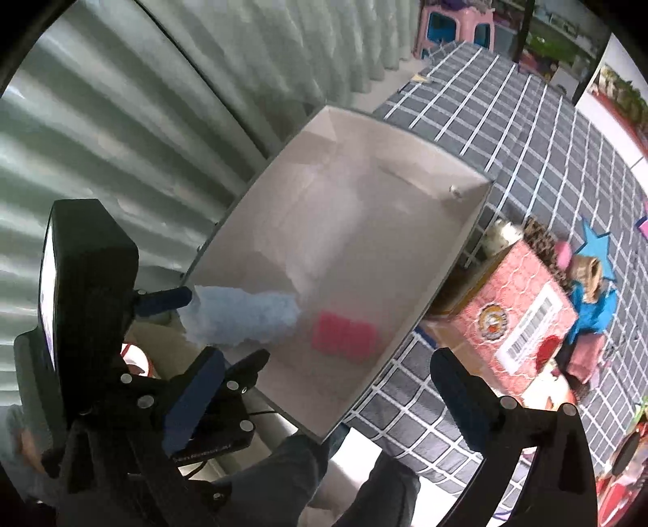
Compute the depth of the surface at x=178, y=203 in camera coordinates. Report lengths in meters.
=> It's about 0.700 m away.
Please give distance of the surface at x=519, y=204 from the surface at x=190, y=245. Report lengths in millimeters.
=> It comes to 993 mm.
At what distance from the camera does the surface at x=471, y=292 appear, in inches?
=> That's 5.6 in.
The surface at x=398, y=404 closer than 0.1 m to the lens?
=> no
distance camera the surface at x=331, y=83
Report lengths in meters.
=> The depth is 0.800 m.
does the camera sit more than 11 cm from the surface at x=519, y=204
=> yes
